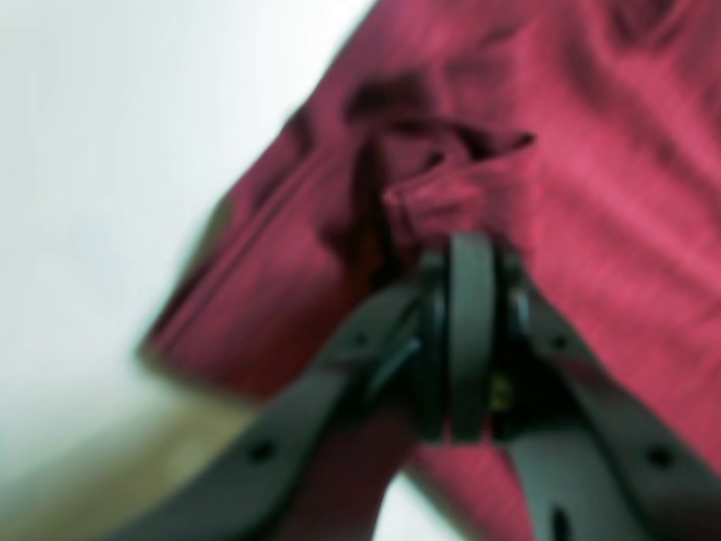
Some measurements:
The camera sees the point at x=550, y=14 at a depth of 0.155 metres.
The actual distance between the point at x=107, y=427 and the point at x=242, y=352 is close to 0.039 metres.
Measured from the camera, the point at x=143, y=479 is 0.151 metres away.
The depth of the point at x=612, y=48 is 0.155 metres.
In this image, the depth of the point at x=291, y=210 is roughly 0.146 metres.
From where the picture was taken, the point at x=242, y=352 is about 0.151 metres away.
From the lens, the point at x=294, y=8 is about 0.143 metres away.
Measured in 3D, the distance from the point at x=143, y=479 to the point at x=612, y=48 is 0.194 metres.
